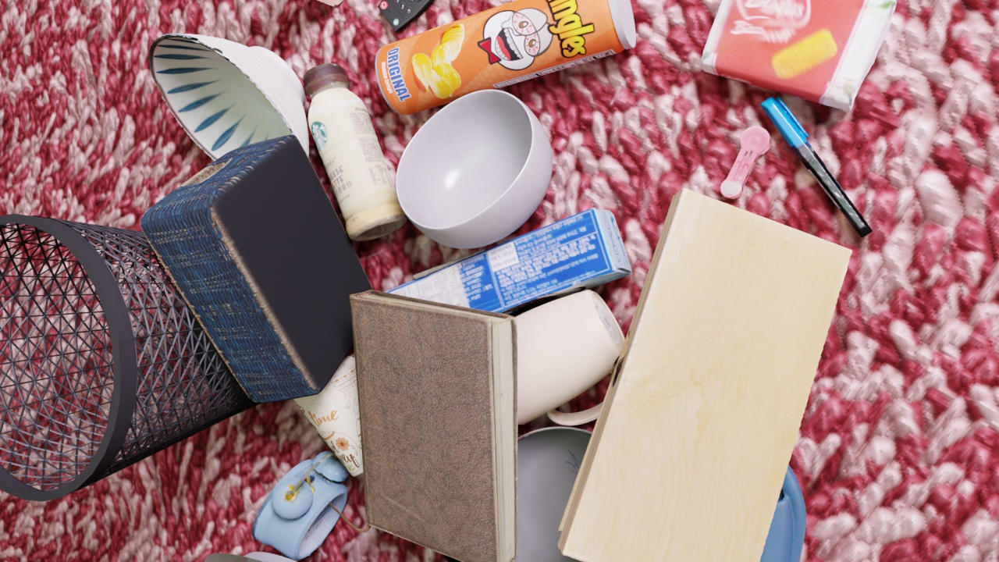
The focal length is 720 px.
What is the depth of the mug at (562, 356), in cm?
58.7
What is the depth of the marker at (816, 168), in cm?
52.4
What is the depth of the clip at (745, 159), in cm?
54.6
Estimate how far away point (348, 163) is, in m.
0.636
